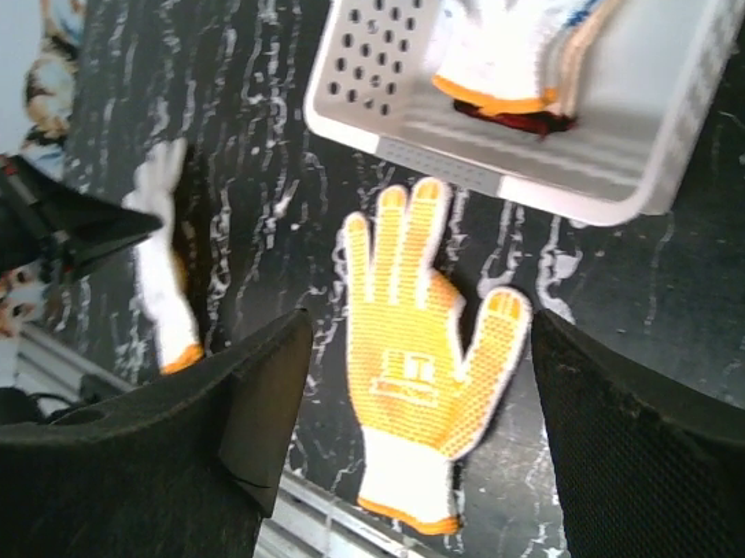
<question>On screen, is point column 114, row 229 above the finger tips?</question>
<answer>yes</answer>
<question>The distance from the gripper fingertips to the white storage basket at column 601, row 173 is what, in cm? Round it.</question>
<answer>19 cm</answer>
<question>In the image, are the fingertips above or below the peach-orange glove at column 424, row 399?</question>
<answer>above</answer>
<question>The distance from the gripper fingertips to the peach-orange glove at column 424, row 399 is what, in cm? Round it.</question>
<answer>22 cm</answer>
